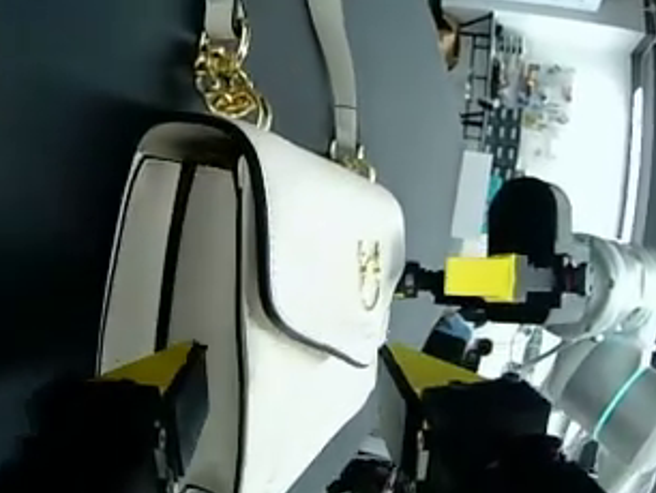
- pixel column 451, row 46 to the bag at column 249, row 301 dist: 513.7 cm.
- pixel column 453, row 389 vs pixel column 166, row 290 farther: Pixel column 166, row 290.
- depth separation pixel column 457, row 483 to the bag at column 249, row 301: 5.2 cm.
